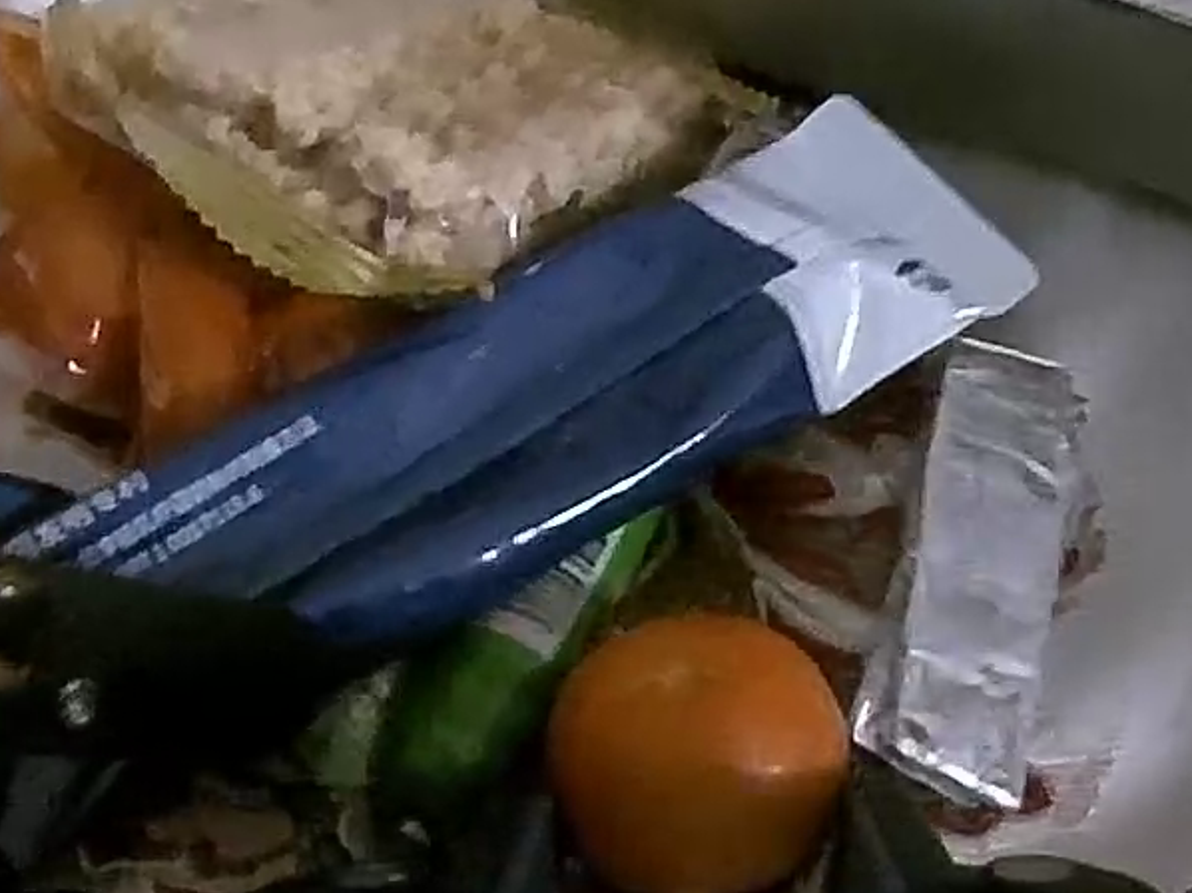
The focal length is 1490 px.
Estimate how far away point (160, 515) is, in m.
0.166
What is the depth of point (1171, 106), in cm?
21.8
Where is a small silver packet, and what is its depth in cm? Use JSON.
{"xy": [947, 704], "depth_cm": 18.2}
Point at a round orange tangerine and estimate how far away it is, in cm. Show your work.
Pixel: (692, 748)
Edge pixels: (647, 624), (753, 891)
Size in pixels = √((753 - 647)² + (891 - 624)²) = 287 px
Actual size ≈ 3.0 cm
Depth = focal length × actual size / size in pixels = 1490 × 3.0 / 287 = 15.6 cm
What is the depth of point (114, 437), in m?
0.207
